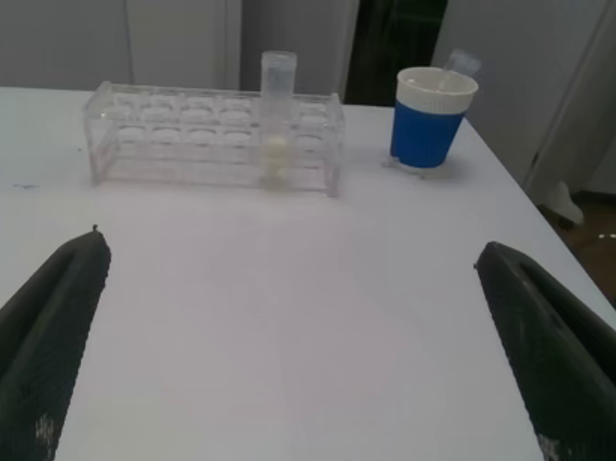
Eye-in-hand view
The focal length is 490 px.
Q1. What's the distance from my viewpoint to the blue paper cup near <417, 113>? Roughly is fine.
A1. Looks like 48 cm.

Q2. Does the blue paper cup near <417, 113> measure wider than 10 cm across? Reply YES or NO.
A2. NO

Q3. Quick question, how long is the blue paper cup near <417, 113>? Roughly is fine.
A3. around 10 cm

